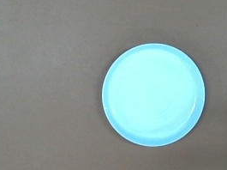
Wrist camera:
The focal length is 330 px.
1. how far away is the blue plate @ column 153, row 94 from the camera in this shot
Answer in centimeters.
61.0 centimeters.
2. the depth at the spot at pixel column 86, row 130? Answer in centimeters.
62.8 centimeters.
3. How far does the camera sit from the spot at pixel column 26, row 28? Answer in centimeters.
62.8 centimeters.
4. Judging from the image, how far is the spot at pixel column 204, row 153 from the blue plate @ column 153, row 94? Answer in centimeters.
15.1 centimeters.
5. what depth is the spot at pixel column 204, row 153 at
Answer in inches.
24.2 inches.
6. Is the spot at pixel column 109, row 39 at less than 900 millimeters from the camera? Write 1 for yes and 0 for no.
1
